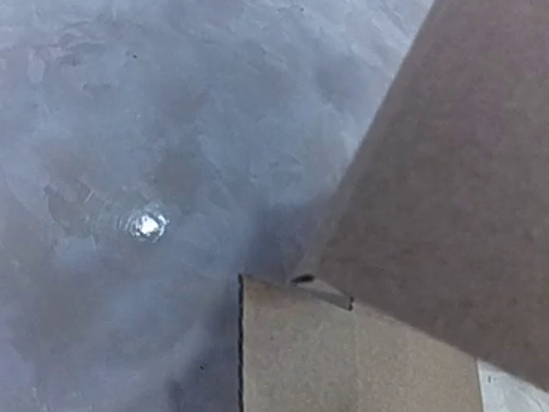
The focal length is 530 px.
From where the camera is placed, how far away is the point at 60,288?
0.537 feet

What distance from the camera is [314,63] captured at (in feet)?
0.957

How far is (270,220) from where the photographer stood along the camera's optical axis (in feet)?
0.727

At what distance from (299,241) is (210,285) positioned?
0.161 feet

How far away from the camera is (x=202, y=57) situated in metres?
0.249

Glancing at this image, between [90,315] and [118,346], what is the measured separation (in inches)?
0.54

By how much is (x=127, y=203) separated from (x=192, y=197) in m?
0.027

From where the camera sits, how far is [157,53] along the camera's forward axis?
234mm

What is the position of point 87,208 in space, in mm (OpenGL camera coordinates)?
(-67, -1, -182)

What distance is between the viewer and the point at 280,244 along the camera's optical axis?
0.219 metres

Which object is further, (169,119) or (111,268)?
(169,119)

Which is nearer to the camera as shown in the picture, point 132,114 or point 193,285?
point 193,285

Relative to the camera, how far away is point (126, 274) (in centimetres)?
17.8

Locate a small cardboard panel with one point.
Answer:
[353,405]

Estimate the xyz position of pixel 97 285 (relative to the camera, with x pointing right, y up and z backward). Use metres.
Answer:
(-0.060, -0.027, -0.171)

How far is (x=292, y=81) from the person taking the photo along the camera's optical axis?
27.4 cm

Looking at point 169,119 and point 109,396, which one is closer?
point 109,396

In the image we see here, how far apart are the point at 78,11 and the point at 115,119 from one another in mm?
62
